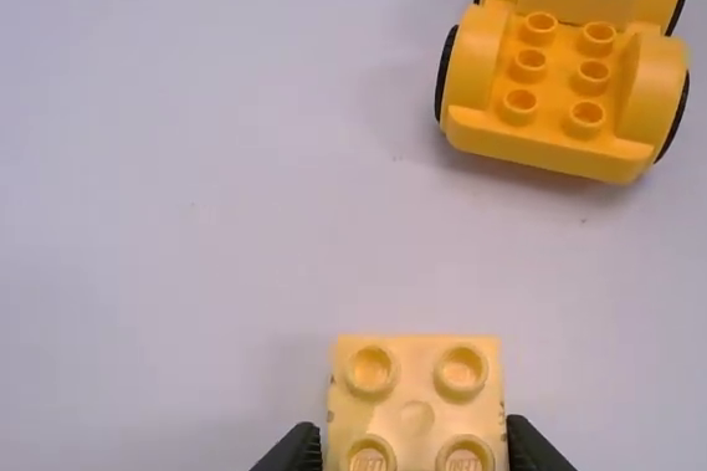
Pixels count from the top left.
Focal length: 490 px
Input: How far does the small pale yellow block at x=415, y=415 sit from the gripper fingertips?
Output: Approx. 1.0 cm
